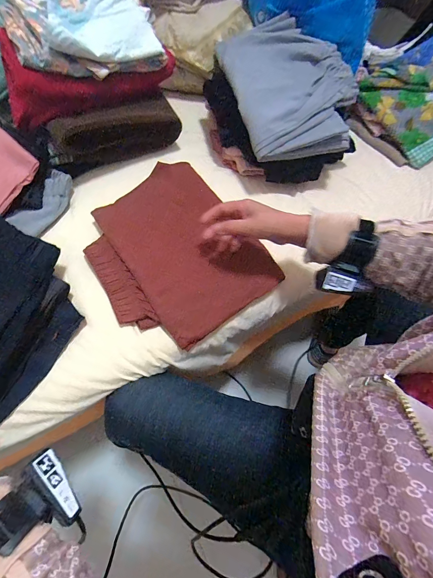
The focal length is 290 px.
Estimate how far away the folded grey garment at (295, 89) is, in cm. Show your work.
Edges: (270, 20), (323, 155)
Actual span ≈ 27.5 cm
Span in pixels = √((323 - 270)² + (155 - 20)²) = 145 px
Distance = focal length × actual span / span in pixels = 290 × 27.5 / 145 = 55.0 cm
